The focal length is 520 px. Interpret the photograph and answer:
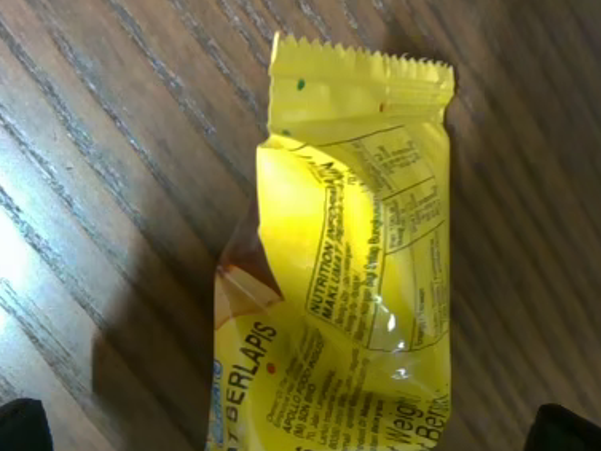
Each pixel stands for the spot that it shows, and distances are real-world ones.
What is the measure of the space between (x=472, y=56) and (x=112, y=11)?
71 mm

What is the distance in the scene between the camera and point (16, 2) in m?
0.094

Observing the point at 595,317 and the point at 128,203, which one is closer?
the point at 128,203

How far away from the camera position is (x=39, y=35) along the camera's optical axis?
95 mm

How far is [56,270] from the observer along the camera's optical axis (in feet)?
0.339

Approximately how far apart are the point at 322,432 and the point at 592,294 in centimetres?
7.7

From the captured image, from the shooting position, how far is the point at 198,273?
4.22 inches

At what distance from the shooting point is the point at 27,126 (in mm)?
98

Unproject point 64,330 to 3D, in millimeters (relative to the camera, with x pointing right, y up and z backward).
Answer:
(-50, -22, -106)

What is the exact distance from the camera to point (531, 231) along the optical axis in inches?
4.58

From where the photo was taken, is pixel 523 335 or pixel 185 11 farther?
pixel 523 335

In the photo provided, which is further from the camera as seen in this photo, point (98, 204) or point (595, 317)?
point (595, 317)

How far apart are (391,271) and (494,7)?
0.062m

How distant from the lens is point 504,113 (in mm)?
111

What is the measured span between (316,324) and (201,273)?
3.1cm

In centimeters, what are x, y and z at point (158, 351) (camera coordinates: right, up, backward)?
(-3.1, -2.7, -10.9)

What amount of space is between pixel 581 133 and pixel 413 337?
0.207 ft

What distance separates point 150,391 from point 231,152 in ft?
0.179

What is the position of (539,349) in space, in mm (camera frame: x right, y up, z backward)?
(56, -29, -122)

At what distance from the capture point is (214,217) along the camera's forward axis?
0.348 feet

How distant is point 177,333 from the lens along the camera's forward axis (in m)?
0.109
